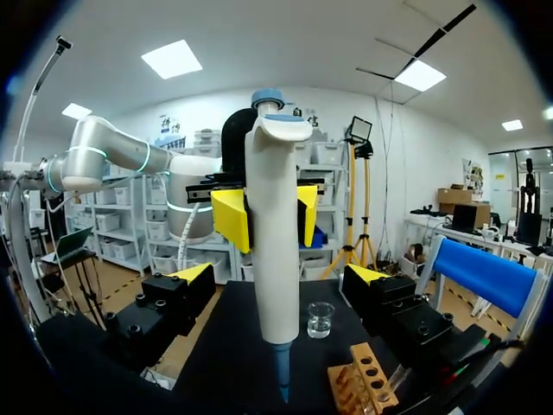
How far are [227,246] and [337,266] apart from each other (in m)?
1.327

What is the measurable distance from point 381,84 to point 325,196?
74.11 inches

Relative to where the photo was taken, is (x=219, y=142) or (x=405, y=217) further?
(x=405, y=217)

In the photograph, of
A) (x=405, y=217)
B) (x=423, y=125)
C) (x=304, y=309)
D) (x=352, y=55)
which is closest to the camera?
(x=304, y=309)

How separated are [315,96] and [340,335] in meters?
2.683

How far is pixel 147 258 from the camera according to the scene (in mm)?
1984

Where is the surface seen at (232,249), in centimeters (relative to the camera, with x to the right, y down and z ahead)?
(-50.3, 49.4, 184.2)

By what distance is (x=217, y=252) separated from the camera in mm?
2092

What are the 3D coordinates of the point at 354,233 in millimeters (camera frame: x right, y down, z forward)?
(1021, 417, 2340)

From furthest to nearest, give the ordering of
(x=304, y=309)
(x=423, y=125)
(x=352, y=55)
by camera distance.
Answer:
(x=423, y=125) > (x=352, y=55) > (x=304, y=309)

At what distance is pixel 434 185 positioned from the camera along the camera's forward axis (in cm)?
236.9

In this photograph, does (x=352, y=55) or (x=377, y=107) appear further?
(x=377, y=107)

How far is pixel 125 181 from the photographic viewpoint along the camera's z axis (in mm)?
2156

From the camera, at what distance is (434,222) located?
5.061 ft

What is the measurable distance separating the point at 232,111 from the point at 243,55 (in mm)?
862

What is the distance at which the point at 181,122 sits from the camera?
2.247 m

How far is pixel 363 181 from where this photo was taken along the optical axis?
2.311m

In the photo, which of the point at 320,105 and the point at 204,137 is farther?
the point at 320,105

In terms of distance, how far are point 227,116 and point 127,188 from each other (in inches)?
66.61

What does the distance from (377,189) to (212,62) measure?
2731 millimetres

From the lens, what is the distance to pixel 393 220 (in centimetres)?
238.0

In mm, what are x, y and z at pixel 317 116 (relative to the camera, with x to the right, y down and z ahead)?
(511, -1188, 2279)

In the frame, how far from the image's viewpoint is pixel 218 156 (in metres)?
1.932
